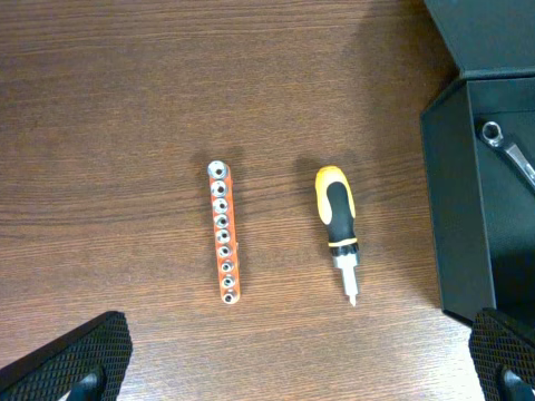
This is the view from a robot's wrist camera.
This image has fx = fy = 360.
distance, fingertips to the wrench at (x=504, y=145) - 31 cm
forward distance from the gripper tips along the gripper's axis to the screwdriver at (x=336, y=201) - 19 cm
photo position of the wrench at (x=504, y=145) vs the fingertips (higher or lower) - higher
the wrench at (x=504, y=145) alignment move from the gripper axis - right by 19 cm, down by 3 cm
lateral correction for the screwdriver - right by 3 cm
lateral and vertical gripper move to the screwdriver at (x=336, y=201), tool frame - right by 3 cm, down by 6 cm
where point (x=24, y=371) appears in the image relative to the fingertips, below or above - below
